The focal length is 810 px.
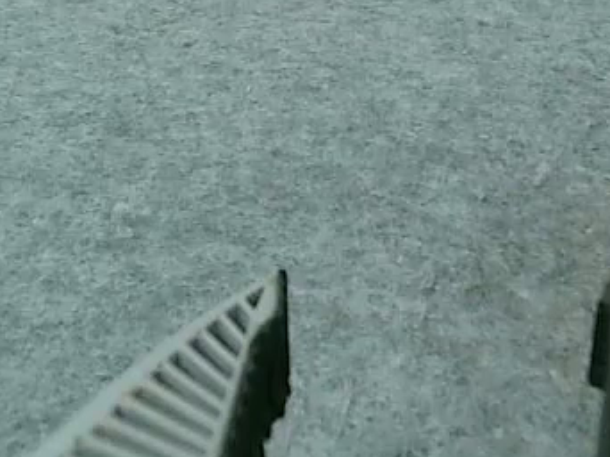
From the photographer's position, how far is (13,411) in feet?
0.834

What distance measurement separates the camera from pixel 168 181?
0.317 meters

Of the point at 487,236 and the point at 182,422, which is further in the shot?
the point at 487,236

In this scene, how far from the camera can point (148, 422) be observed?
0.313 feet

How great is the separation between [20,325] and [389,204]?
13.7cm

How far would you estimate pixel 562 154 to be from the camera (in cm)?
33.9

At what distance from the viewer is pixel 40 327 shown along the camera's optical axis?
27.3 centimetres

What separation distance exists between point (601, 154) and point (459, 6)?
115mm

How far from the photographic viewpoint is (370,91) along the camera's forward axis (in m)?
0.357

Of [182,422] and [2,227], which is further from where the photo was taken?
[2,227]

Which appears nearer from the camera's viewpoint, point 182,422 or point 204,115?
point 182,422

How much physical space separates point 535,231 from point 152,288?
0.144 metres

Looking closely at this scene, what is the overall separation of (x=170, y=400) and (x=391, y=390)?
0.172m

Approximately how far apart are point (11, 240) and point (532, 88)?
0.756ft

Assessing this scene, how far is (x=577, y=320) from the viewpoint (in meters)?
0.283

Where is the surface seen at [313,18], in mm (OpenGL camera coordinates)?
(4, 102, -387)

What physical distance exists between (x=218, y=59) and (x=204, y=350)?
273 millimetres

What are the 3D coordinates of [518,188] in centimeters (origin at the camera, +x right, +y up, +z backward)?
(8.7, 1.6, -32.5)

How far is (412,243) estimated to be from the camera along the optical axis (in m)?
0.303

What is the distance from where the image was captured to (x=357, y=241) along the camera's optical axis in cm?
30.1

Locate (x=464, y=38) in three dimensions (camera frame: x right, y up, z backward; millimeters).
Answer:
(78, 93, -387)
